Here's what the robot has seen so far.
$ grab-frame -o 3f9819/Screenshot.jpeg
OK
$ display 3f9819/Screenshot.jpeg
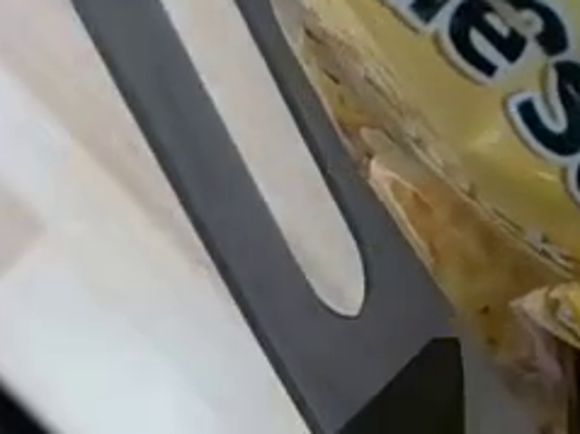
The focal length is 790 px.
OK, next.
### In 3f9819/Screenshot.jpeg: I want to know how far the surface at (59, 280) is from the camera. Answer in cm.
The surface at (59, 280) lies at roughly 20.5 centimetres from the camera.

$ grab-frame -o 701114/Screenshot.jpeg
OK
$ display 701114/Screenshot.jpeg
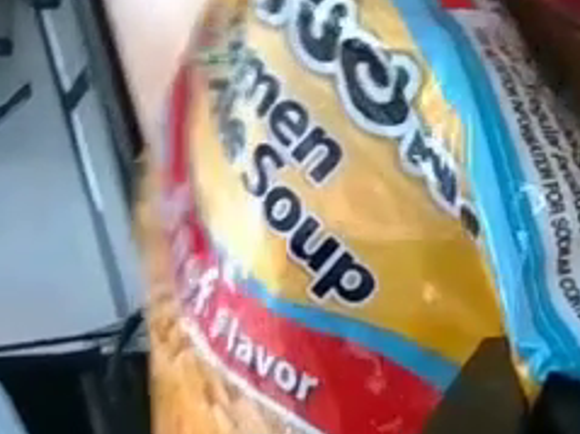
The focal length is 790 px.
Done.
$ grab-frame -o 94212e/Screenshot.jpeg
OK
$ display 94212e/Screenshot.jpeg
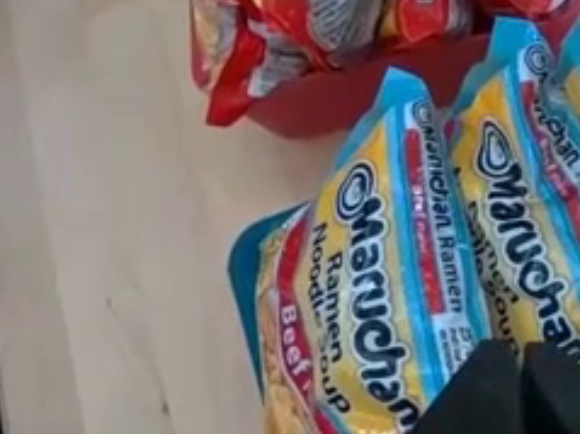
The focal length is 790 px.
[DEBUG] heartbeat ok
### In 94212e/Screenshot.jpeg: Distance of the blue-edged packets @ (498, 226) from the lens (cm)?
The camera sees the blue-edged packets @ (498, 226) at a depth of 24.8 centimetres.

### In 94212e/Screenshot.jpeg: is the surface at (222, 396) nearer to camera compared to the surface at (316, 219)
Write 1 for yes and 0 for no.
0

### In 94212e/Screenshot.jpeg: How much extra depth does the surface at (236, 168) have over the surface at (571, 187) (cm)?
The surface at (236, 168) sits deeper in the scene than the surface at (571, 187), by 20.4 centimetres.

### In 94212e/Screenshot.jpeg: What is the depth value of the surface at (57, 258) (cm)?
The camera sees the surface at (57, 258) at a depth of 47.1 centimetres.

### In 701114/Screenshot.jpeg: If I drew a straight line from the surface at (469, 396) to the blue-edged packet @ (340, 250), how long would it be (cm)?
As the crow flies, the surface at (469, 396) to the blue-edged packet @ (340, 250) is 3.3 centimetres.

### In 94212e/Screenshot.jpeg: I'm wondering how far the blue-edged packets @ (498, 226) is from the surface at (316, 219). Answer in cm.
Measured point to point, the surface at (316, 219) and the blue-edged packets @ (498, 226) are 6.9 centimetres apart.

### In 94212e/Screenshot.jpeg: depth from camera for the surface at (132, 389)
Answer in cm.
The surface at (132, 389) is at a depth of 42.6 centimetres.

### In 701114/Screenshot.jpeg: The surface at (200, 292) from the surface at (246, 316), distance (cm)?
The estimated distance from the surface at (246, 316) to the surface at (200, 292) is 1.2 centimetres.

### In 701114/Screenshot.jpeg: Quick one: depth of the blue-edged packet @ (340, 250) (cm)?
The blue-edged packet @ (340, 250) sits 11.0 centimetres from the camera.

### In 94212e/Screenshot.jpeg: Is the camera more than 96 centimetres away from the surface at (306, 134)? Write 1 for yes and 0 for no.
0

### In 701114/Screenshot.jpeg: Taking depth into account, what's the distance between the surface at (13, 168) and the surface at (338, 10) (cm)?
Measured point to point, the surface at (13, 168) and the surface at (338, 10) are 302.4 centimetres apart.

